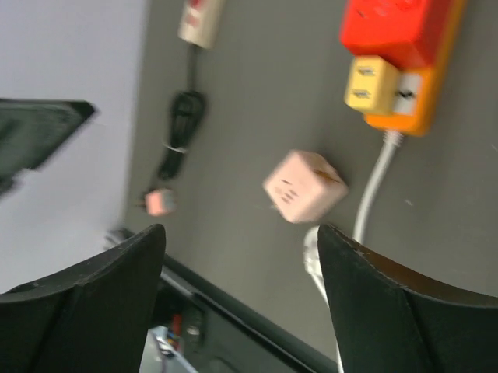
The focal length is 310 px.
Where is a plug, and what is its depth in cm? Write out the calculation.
Pixel: (201, 15)
Edges: (182, 16), (218, 25)
Size in the image = sqrt((218 - 182)^2 + (25 - 16)^2) = 37 px
Real size: about 6.2 cm
Depth = focal length * real size / size in the image = 310 * 6.2 / 37 = 51.9 cm
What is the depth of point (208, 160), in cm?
49.4
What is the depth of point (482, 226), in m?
0.251
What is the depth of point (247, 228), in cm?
43.6
